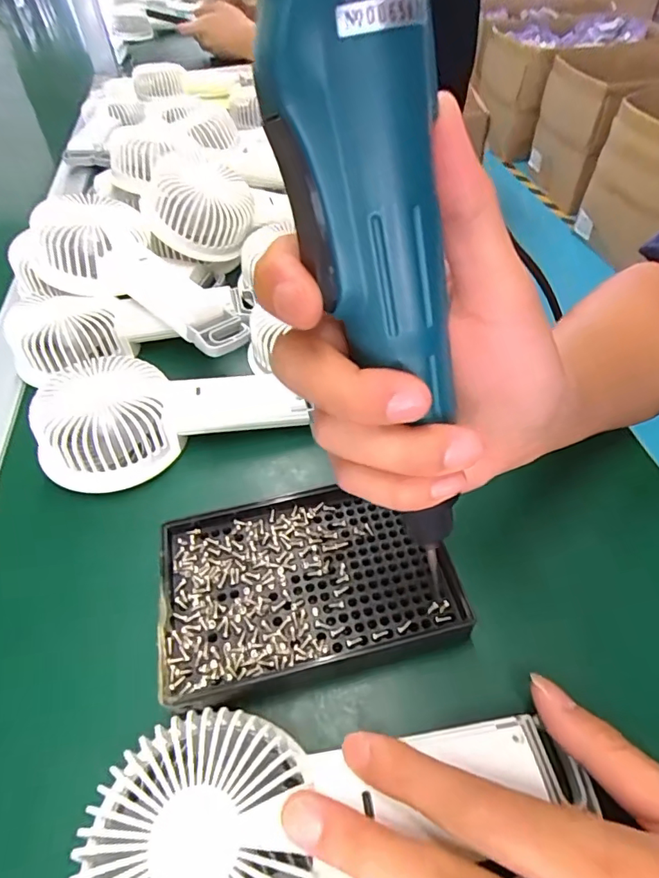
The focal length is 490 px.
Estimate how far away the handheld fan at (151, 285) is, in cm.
36.2
